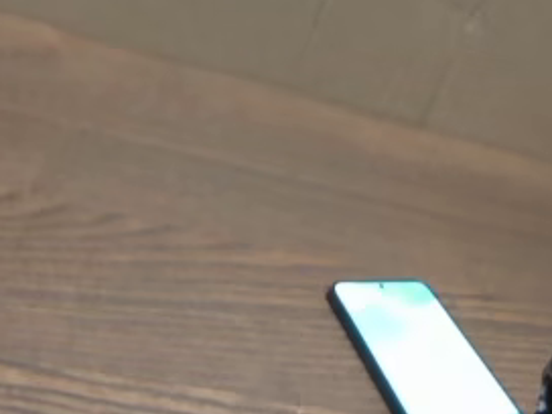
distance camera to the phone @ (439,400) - 0.360 meters
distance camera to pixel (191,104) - 0.549 meters
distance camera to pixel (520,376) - 0.414 meters
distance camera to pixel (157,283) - 0.365 meters
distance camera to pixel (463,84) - 0.672 meters
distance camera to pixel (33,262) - 0.343 meters
